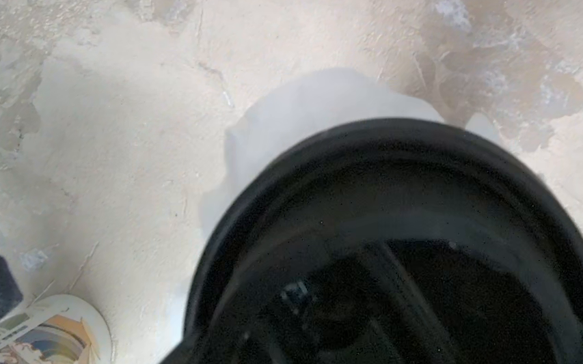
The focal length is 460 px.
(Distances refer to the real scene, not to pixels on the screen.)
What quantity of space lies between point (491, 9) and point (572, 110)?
71 millimetres

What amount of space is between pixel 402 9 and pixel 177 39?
0.451 feet

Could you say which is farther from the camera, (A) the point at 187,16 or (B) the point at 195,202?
(B) the point at 195,202

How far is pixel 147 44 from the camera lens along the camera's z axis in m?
0.30

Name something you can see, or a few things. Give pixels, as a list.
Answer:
- black lid (398, 203)

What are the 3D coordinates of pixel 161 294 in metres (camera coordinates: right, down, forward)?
(-0.077, 0.063, 0.335)

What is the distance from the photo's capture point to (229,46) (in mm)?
284

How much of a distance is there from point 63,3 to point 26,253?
154mm

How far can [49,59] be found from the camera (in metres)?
0.32

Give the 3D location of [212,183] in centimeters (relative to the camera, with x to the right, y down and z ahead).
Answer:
(-4.5, -0.2, 30.8)

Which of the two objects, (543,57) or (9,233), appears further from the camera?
(9,233)

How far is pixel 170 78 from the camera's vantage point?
30.0cm

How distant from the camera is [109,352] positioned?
0.35 m

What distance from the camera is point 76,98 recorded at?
321mm

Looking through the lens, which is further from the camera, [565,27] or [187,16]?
[187,16]

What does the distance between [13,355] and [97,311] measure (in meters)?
0.06

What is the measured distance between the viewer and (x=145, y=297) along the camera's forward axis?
0.34 metres

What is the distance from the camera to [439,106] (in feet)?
0.84
